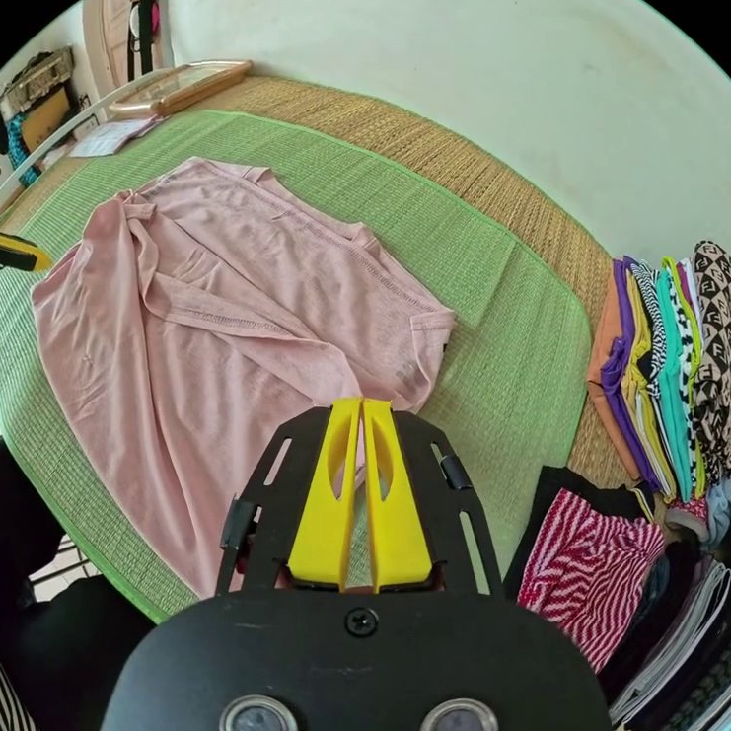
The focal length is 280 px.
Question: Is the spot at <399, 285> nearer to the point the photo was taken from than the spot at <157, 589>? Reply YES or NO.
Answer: NO.

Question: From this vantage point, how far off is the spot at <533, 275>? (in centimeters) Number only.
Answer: 39.0

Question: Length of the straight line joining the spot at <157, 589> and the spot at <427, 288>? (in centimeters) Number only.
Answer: 45.9

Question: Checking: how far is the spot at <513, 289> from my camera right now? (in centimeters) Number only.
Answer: 36.9

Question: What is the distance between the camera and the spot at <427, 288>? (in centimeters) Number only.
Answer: 34.0

